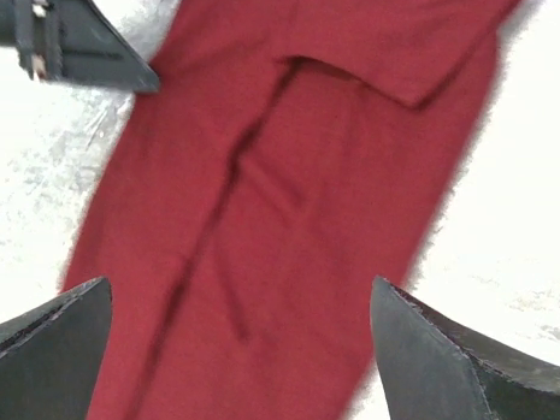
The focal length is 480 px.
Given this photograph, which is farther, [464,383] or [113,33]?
[113,33]

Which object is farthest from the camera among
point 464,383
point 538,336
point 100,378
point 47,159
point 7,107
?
point 7,107

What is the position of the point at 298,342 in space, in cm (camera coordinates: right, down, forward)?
(1.2, 8.6, 30.6)

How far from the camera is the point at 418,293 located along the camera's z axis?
0.285 meters

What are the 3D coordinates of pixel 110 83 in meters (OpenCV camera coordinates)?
(-0.131, -0.097, 0.363)

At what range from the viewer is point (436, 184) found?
0.286 meters

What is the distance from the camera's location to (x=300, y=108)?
0.330 m

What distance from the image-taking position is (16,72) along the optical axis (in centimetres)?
48.4

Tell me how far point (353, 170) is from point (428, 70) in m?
0.074

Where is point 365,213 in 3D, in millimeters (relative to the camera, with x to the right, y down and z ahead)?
(53, 2, 301)

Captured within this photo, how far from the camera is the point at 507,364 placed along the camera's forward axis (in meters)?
0.083

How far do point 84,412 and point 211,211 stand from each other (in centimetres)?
23.3

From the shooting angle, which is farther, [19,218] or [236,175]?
[19,218]

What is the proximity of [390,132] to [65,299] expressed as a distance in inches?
9.12

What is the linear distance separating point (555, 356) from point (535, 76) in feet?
0.507

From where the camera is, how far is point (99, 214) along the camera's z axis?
0.397 m

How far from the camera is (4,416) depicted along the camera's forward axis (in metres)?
0.083

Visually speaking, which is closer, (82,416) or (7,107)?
(82,416)

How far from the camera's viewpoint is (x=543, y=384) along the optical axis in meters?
0.072

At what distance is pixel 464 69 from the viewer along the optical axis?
0.285 m

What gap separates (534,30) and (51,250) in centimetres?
40.9

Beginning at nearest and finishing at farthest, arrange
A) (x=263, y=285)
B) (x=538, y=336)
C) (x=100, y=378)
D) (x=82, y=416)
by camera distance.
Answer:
(x=82, y=416) → (x=538, y=336) → (x=263, y=285) → (x=100, y=378)

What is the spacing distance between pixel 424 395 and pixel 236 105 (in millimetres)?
286
